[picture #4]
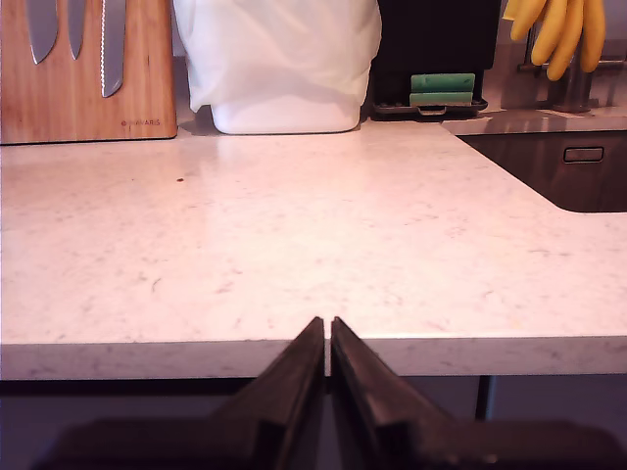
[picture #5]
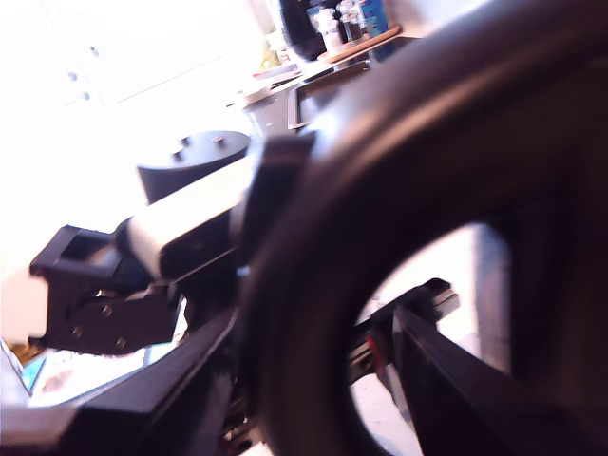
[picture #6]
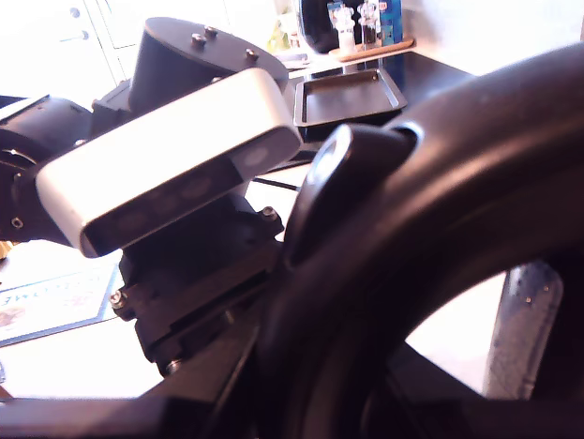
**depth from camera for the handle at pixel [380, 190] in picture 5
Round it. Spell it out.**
Eight centimetres.

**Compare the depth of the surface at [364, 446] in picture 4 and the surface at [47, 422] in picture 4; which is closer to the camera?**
The surface at [364, 446] in picture 4.

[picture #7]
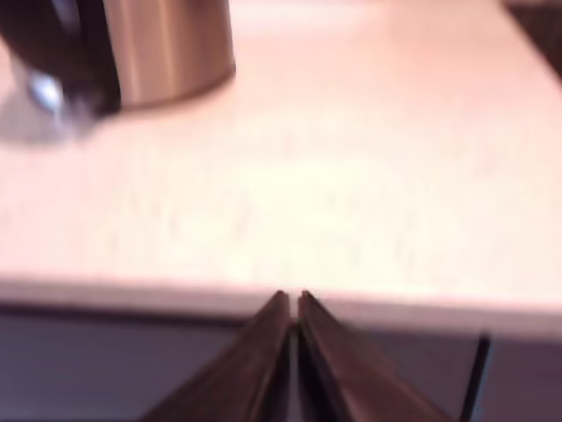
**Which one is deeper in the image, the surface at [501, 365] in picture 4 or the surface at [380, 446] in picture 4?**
The surface at [501, 365] in picture 4.

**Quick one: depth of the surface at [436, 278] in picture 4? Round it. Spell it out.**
Twenty-three centimetres.

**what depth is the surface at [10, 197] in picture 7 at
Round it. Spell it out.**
Thirty-one centimetres.

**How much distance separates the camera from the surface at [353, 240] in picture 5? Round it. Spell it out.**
Eight centimetres.

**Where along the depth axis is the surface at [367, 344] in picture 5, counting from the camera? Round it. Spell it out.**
Nineteen centimetres.

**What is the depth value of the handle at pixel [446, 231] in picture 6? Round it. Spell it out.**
Six centimetres.

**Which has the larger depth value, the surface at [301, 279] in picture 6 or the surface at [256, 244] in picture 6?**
The surface at [256, 244] in picture 6.

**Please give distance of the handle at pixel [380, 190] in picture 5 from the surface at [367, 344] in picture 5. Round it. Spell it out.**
Thirteen centimetres.

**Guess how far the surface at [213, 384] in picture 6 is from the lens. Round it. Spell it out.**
Eight centimetres.

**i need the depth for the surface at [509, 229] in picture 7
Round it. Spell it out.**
Twenty-eight centimetres.

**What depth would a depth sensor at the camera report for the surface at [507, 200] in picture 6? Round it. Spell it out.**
Six centimetres.

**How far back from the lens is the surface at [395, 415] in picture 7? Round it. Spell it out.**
Eight centimetres.

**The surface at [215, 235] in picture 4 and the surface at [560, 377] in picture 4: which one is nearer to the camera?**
The surface at [560, 377] in picture 4.

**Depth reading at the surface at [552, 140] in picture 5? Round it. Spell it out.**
Seven centimetres.

